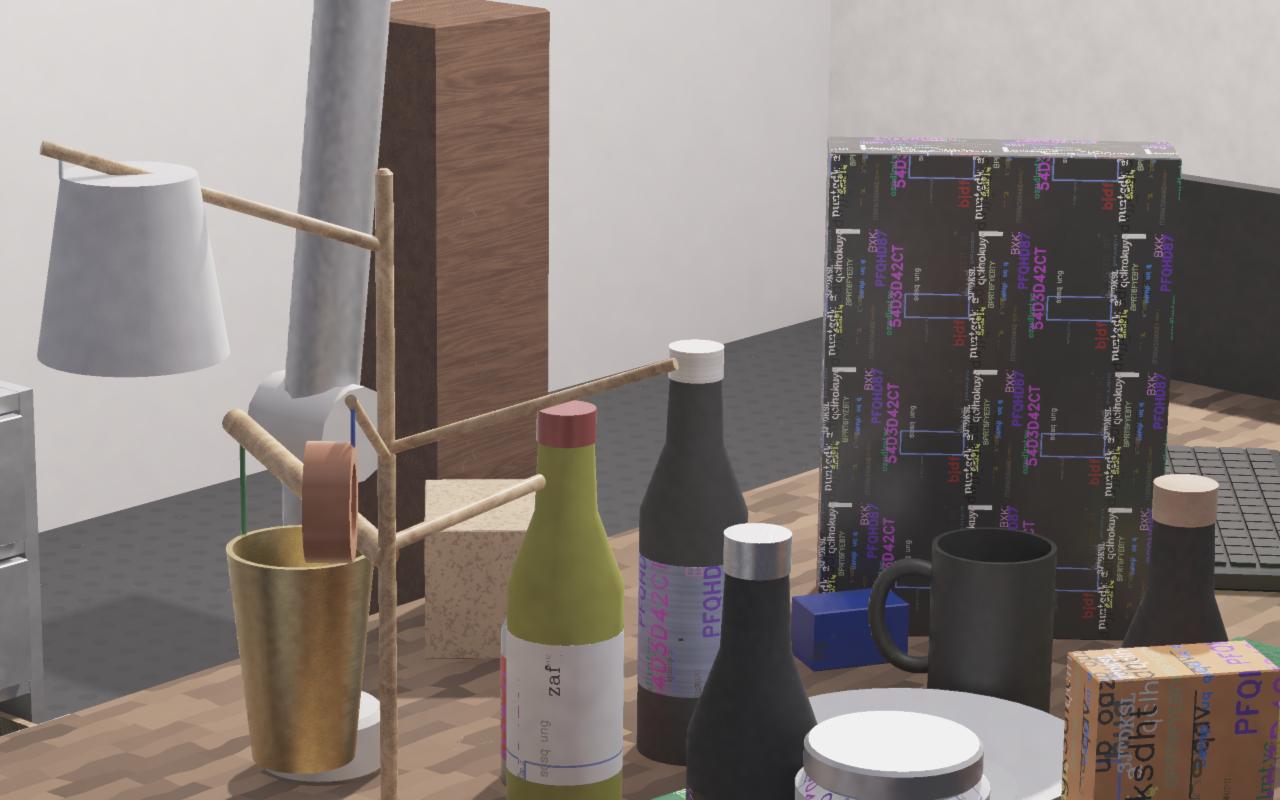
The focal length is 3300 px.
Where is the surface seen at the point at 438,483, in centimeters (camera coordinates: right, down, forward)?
(-12.6, 5.2, 206.4)

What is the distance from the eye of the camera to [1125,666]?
145.9cm

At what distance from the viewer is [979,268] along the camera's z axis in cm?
197.8

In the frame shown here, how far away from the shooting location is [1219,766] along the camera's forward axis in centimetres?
146.3

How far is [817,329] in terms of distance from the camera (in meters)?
5.965

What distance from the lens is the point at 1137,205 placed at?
196.5 centimetres

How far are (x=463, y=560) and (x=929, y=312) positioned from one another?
0.317 metres

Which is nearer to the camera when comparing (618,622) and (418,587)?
(618,622)

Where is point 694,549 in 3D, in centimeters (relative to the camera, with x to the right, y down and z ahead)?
(3.0, 8.1, 178.8)

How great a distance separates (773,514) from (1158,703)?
33.55 inches

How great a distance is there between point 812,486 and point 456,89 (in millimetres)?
1441

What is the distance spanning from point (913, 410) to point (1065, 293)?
11.6cm

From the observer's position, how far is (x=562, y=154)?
17.822 ft

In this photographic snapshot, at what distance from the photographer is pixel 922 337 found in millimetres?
1990

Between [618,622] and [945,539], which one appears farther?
[945,539]

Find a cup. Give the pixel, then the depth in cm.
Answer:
(131, 276), 141.2 cm

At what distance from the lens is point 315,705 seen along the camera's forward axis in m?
1.600

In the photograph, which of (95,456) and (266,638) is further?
(95,456)
